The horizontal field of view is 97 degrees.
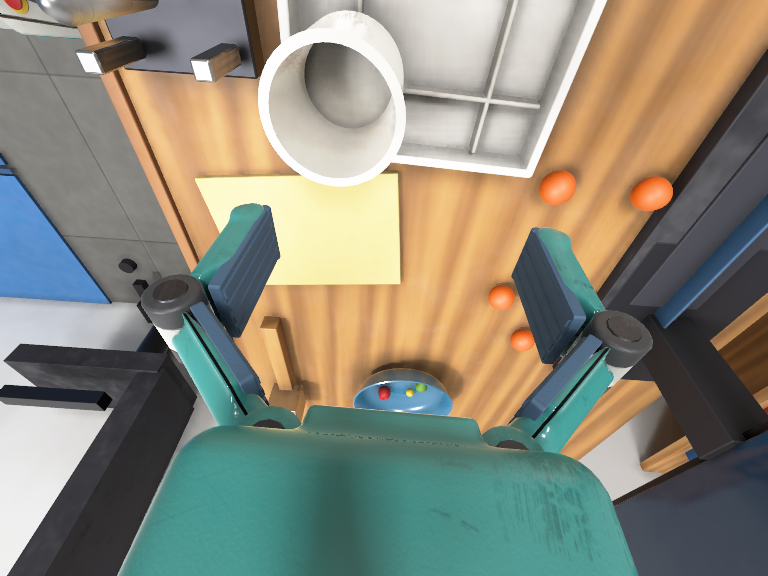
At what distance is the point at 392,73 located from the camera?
0.629 ft

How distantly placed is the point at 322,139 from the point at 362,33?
8.2 cm

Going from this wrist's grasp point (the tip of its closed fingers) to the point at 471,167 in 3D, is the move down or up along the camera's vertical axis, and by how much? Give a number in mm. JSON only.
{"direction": "up", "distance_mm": 91}

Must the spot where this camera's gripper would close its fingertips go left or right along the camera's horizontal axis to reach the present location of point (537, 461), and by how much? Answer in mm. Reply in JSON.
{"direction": "right", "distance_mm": 19}

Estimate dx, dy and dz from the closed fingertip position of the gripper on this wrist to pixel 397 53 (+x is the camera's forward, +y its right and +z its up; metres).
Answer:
(0.115, 0.004, 0.153)

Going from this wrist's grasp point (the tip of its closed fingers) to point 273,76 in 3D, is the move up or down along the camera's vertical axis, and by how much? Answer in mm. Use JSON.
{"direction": "up", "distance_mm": 103}

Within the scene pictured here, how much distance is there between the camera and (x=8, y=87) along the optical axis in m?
1.020

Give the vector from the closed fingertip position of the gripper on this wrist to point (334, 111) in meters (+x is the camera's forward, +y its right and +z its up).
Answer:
(0.150, -0.047, 0.129)

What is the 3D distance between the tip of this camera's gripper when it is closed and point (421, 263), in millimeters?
314

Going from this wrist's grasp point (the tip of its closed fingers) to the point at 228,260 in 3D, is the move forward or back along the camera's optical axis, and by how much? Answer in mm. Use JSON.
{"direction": "back", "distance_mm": 31}

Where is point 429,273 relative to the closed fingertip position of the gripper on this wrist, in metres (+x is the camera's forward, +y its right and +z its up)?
(0.322, 0.055, 0.001)

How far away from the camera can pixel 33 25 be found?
2.385 feet

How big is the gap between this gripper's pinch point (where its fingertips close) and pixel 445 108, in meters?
0.229

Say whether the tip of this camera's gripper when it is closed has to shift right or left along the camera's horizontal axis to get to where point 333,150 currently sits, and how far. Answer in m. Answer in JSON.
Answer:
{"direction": "left", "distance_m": 0.045}

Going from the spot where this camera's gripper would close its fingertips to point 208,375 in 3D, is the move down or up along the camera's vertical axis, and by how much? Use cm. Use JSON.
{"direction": "down", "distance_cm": 4.0}

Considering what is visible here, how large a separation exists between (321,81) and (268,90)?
8.6 centimetres

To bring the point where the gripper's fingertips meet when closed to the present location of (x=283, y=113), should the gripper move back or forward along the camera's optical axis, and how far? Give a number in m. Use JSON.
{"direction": "forward", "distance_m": 0.096}

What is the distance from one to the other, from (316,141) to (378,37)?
0.080 meters

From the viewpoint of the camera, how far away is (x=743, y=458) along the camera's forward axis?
13.34 inches

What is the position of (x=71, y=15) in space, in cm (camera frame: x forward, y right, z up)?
(17.0, -15.5, 13.5)
